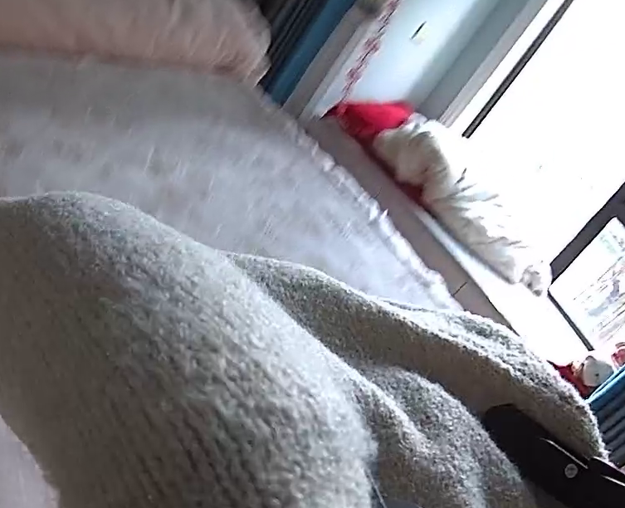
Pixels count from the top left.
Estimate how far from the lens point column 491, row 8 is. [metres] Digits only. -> 2.150
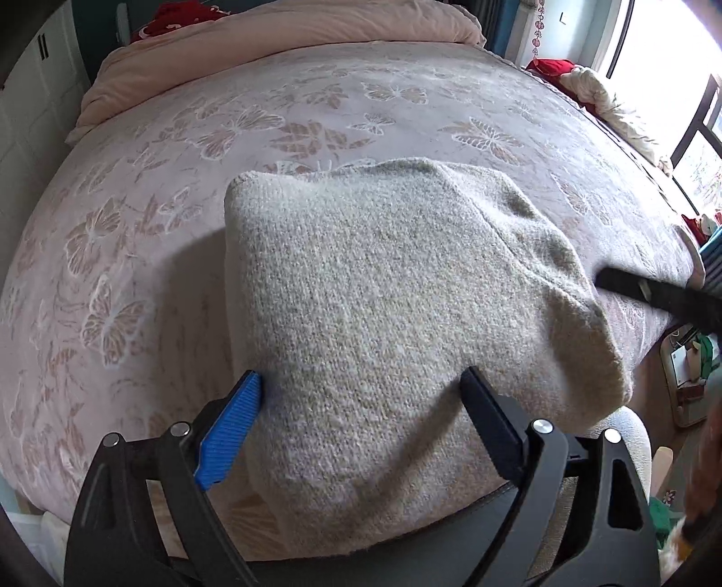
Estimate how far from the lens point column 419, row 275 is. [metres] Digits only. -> 0.135
